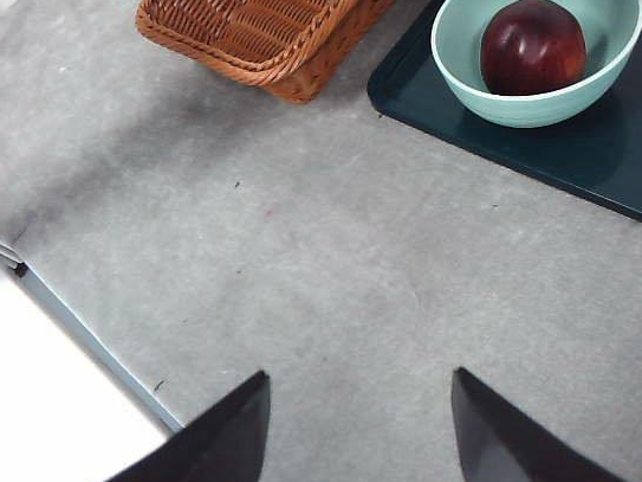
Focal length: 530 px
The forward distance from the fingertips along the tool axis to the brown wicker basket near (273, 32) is 40.3 centimetres.
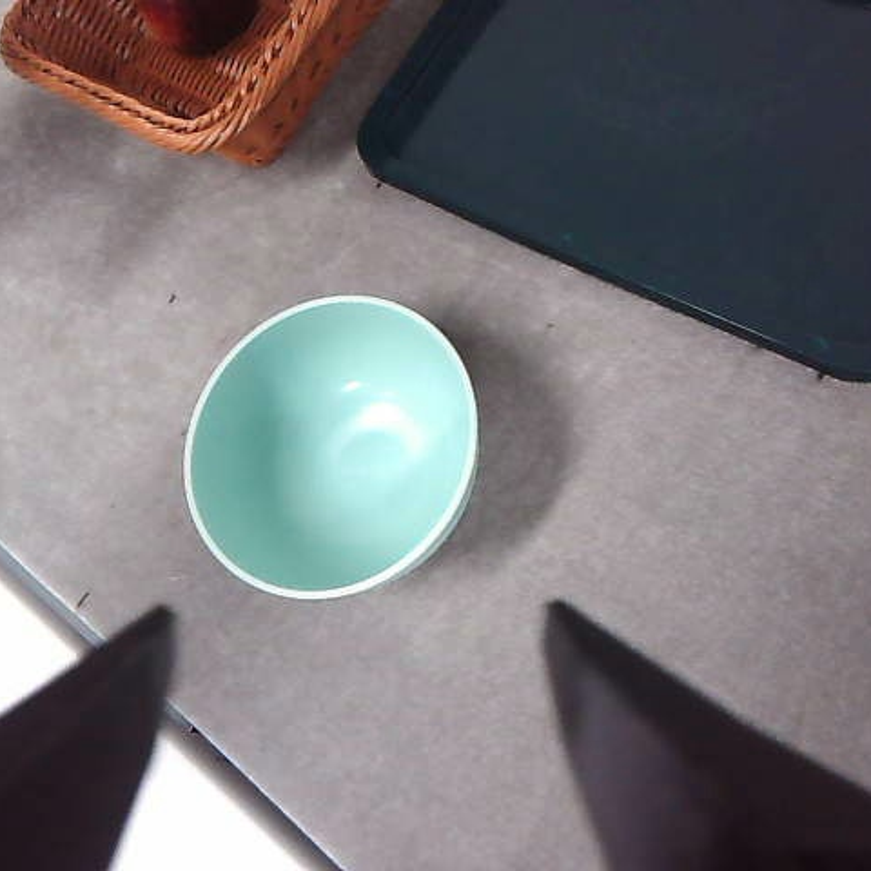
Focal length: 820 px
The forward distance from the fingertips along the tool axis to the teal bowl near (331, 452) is 23.4 centimetres.
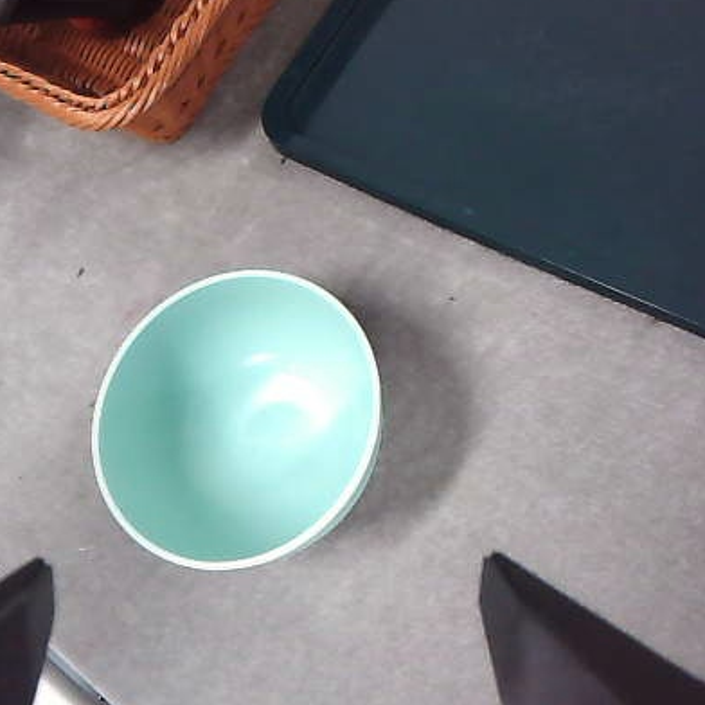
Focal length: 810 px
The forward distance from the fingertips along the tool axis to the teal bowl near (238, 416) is 23.5 centimetres.
